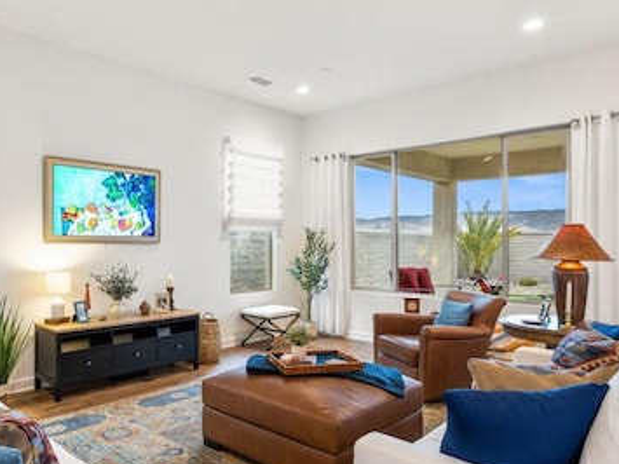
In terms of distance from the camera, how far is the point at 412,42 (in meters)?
4.55

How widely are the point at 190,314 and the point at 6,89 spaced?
2535 millimetres

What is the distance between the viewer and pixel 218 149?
18.3 ft

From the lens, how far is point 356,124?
21.1ft

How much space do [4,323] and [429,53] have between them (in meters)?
4.39

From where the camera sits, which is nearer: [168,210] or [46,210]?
[46,210]

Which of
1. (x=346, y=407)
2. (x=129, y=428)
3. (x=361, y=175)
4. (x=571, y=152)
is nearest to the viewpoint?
(x=346, y=407)

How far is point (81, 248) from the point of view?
4140 mm

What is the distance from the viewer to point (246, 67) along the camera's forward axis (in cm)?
484

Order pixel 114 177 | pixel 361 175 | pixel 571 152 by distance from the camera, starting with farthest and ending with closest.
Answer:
1. pixel 361 175
2. pixel 571 152
3. pixel 114 177

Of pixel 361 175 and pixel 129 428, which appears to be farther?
pixel 361 175

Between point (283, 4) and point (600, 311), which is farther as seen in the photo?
point (600, 311)

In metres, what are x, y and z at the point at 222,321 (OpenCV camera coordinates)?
(-1.04, 1.05, 5.56)

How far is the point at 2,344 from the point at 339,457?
2.60m

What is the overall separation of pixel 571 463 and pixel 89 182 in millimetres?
3956

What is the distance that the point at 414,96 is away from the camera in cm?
604

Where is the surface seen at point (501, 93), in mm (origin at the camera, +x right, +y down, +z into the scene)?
(1878, -1410, 5513)

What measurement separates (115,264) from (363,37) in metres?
3.00

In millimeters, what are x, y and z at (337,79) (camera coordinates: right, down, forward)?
(241, -1619, 5394)

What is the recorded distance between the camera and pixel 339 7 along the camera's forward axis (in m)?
3.78

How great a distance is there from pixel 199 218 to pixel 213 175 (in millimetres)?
545

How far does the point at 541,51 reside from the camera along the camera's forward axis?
4974 mm

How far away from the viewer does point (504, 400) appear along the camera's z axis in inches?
58.4
